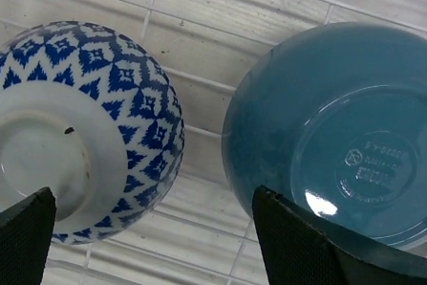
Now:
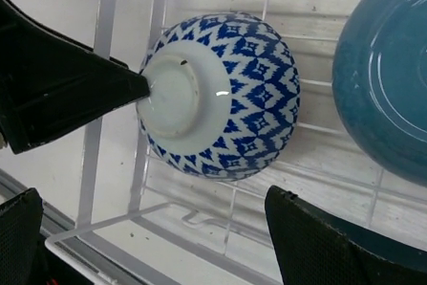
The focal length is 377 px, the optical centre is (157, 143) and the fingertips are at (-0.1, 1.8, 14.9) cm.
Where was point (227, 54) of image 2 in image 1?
[124, 115]
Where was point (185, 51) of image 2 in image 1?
[64, 103]
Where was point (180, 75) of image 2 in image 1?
[64, 146]
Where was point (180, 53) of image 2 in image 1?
[56, 106]
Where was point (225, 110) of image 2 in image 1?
[120, 189]
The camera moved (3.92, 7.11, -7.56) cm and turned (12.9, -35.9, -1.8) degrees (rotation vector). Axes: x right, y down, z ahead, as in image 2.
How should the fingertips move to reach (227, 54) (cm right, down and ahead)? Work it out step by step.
In image 1: (124, 115)
Lens distortion: small
Without the rotation = (124, 115) rotated by (-12.9, 35.9, 1.8) degrees = (384, 209)
Parallax in x = 384 - 227 = 157 px
Pixels from centre = 384 - 157 = 227 px
Depth = (focal length * move right - pixels from centre * move ahead) / parallax = (377 * 3.92 - 227 * (-7.56)) / 157 = (1477.84 - (-1716.12)) / 157 = 3193.96 / 157 = 20.3 cm
Right of the camera = (x - centre x) * depth / focal length = (227 - 157) * 20.3 / 377 = 3.8 cm
Down from the camera = (y - centre y) * depth / focal length = (54 - 143) * 20.3 / 377 = -4.8 cm
Offset = (right, down, depth) - fingertips = (3.8, -4.8, 20.3) - (-0.1, 1.8, 14.9) = (3.9, -6.6, 5.4) cm
If I closed now, would that point be between the fingertips? no
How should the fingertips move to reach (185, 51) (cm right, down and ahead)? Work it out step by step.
In image 1: (64, 103)
Lens distortion: small
Without the rotation = (64, 103) rotated by (-12.9, 35.9, 1.8) degrees = (311, 192)
Parallax in y = 192 - 51 = 141 px
Pixels from centre = 192 - 143 = 49 px
Depth = (focal length * move down - pixels from centre * move ahead) / parallax = (377 * 7.11 - 49 * (-7.56)) / 141 = (2680.47 - (-370.44)) / 141 = 3050.91 / 141 = 21.6 cm
Right of the camera = (x - centre x) * depth / focal length = (185 - 157) * 21.6 / 377 = 1.6 cm
Down from the camera = (y - centre y) * depth / focal length = (51 - 143) * 21.6 / 377 = -5.3 cm
Offset = (right, down, depth) - fingertips = (1.6, -5.3, 21.6) - (-0.1, 1.8, 14.9) = (1.7, -7.1, 6.7) cm
If I closed now, would that point be between the fingertips? no
